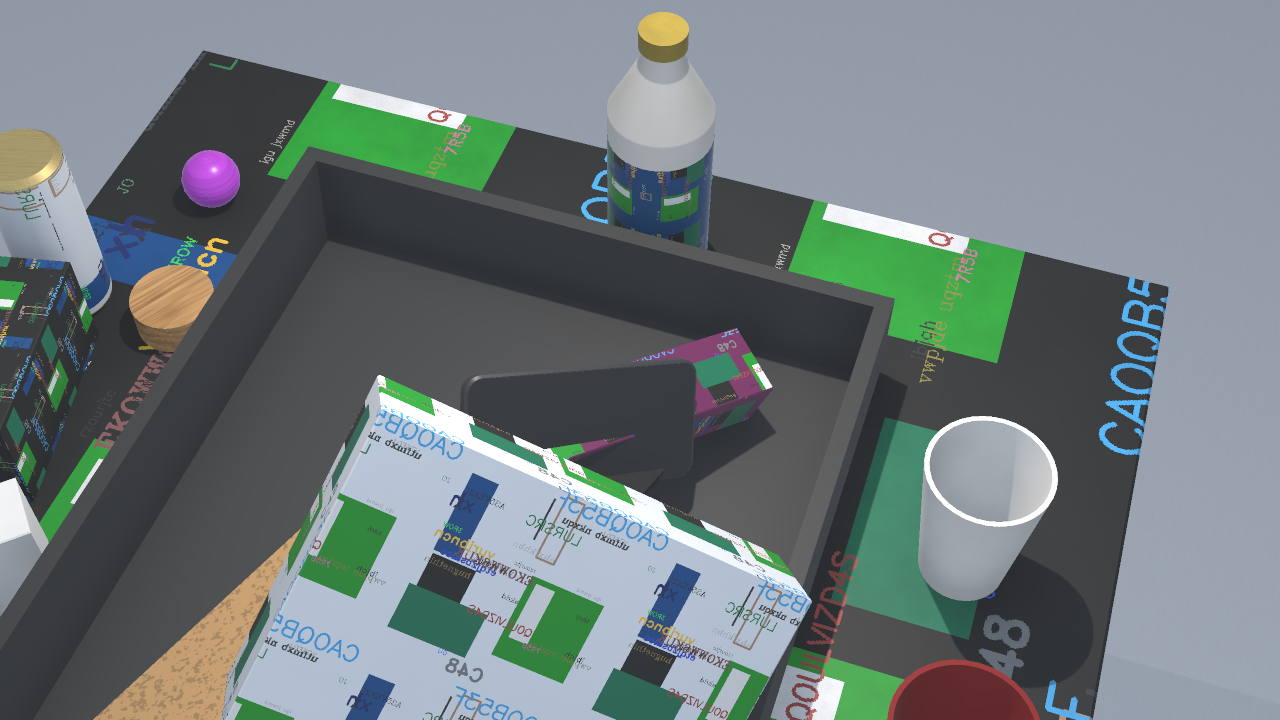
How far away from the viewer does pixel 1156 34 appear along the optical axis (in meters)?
2.213

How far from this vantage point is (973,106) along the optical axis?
2.124 m

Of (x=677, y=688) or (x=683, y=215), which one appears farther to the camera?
(x=683, y=215)

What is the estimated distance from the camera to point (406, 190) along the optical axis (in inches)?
42.50

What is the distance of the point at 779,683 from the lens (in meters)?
0.925

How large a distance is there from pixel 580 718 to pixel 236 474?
344 mm

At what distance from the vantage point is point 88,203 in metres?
2.005

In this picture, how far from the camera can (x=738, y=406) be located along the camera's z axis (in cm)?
101.6

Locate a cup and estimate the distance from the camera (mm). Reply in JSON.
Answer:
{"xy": [986, 488], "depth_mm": 971}

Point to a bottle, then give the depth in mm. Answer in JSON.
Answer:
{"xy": [661, 139], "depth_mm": 995}

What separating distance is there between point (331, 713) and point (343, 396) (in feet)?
1.108

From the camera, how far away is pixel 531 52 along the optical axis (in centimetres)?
217.9

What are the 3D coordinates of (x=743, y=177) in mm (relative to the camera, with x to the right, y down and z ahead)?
(128, -227, 2043)

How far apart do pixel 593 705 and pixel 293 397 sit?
372 mm

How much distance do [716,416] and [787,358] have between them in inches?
3.68

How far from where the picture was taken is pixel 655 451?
3.189ft

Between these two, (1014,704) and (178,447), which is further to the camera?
(178,447)

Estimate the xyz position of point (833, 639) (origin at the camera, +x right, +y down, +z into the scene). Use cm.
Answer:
(11.3, 16.3, 95.9)

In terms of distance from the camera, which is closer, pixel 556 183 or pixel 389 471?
pixel 389 471
